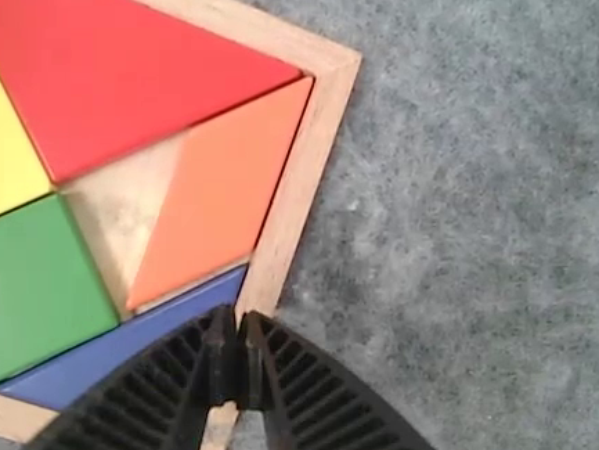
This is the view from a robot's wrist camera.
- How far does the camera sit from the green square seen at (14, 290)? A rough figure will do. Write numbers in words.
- Fifteen centimetres
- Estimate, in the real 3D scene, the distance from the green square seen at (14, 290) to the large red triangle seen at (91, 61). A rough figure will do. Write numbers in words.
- Six centimetres
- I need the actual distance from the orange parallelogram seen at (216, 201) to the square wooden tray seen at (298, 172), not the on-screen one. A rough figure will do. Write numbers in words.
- Two centimetres
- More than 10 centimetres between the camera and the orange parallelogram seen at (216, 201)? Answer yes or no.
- Yes
